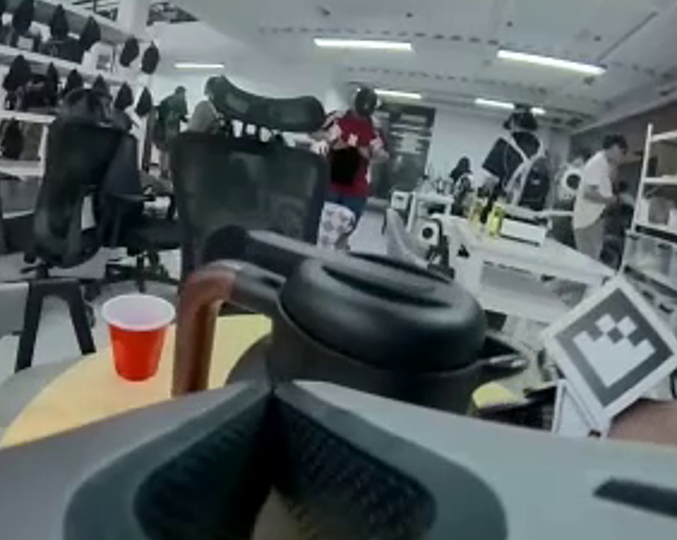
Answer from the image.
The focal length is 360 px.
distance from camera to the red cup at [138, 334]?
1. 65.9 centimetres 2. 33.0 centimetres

2. 33.0 centimetres

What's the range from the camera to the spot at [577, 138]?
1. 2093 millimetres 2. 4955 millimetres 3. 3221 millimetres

2. 4955 millimetres

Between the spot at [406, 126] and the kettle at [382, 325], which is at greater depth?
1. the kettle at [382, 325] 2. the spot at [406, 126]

2. the spot at [406, 126]

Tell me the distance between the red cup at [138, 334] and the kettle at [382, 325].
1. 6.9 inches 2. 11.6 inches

2. 11.6 inches

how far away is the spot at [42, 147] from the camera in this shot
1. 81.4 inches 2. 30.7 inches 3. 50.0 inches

1. 81.4 inches

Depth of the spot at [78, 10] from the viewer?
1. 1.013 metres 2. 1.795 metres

2. 1.795 metres

